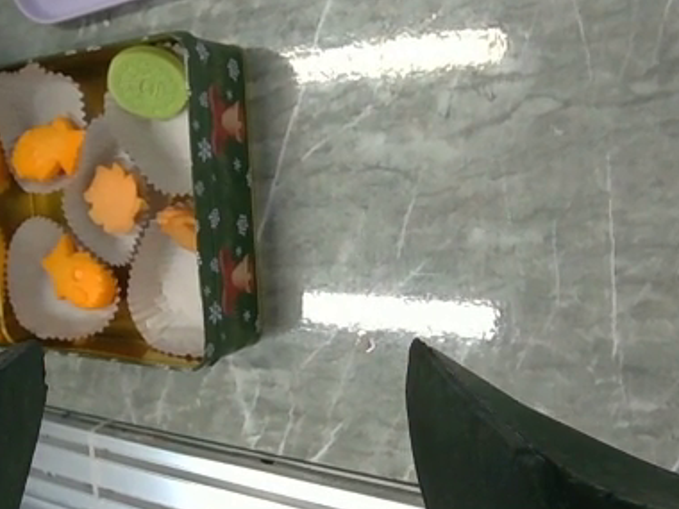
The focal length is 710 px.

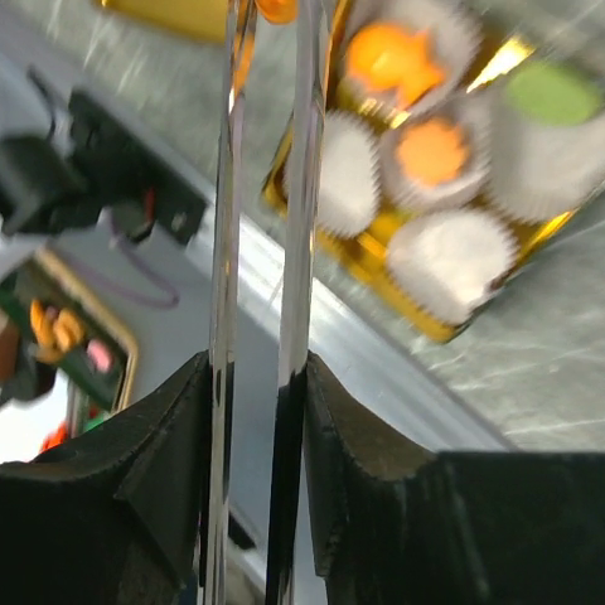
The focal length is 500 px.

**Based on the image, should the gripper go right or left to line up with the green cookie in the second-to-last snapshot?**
left

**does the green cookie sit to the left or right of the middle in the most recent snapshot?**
right

